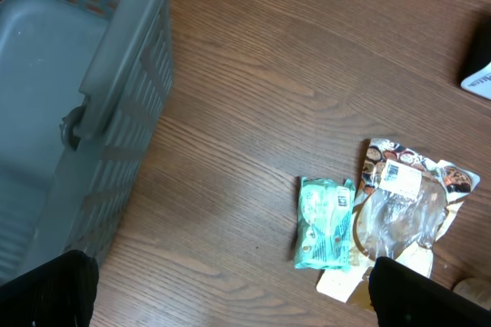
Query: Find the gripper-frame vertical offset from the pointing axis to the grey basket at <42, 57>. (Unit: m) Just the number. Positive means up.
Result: 0.030
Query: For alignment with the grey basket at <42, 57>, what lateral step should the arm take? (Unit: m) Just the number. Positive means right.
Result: -0.245
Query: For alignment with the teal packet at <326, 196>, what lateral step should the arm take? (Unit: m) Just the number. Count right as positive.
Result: 0.128
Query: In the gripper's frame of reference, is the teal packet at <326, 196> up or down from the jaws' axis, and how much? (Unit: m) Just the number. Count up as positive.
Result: -0.137
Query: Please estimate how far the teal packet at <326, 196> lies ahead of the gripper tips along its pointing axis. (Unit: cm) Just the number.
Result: 26.1
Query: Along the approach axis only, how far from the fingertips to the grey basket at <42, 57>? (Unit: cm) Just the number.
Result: 33.1
